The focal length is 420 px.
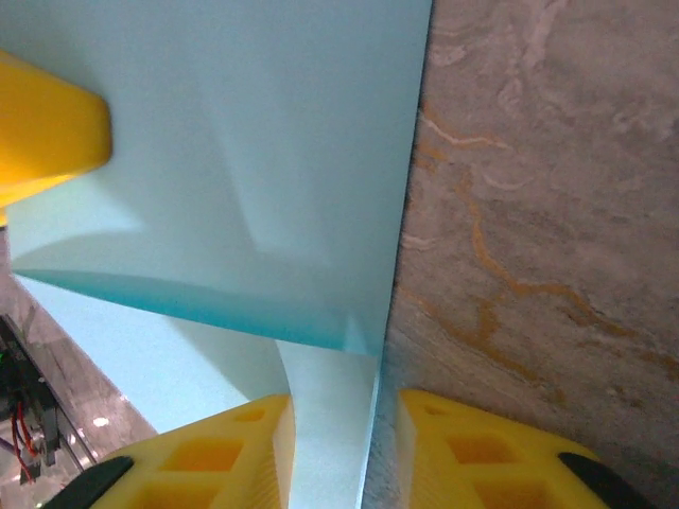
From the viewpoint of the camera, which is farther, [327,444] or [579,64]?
[327,444]

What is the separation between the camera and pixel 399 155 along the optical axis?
3.31 inches

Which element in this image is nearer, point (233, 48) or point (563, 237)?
point (563, 237)

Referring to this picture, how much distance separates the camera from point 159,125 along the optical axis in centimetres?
10.2

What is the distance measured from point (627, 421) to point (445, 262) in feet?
0.129

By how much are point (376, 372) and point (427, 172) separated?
0.158ft

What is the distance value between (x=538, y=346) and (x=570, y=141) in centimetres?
3.5

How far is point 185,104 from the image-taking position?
99 mm

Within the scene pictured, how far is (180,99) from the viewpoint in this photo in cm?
9.9

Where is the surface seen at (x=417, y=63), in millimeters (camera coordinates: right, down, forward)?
(15, -37, 79)

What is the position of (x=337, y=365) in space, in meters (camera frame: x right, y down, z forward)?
(-0.001, 0.027, 0.101)

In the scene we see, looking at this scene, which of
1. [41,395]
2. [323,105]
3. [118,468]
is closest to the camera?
[118,468]

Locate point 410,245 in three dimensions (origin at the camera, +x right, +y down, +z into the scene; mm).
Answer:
(15, -2, 88)

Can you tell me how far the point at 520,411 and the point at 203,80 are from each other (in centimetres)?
9.8

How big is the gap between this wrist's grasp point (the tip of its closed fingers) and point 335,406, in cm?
1.2

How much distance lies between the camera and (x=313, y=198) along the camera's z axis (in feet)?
0.304

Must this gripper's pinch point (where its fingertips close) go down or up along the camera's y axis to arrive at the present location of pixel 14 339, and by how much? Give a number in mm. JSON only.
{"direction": "down", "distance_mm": 52}

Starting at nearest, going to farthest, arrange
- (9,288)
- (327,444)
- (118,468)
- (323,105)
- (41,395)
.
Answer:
1. (118,468)
2. (323,105)
3. (327,444)
4. (41,395)
5. (9,288)

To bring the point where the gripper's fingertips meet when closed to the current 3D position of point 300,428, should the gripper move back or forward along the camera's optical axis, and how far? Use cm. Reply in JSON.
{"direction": "forward", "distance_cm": 1.8}

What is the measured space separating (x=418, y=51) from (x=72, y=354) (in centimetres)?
30.4

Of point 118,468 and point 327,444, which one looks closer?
point 118,468

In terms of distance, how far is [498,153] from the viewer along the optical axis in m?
0.073

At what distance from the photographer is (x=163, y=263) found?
0.371 feet

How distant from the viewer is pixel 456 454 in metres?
0.071

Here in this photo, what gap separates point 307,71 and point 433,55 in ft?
0.085

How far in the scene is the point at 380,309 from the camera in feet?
0.309

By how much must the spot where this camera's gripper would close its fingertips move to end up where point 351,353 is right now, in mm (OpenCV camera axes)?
(2, -12, 6)
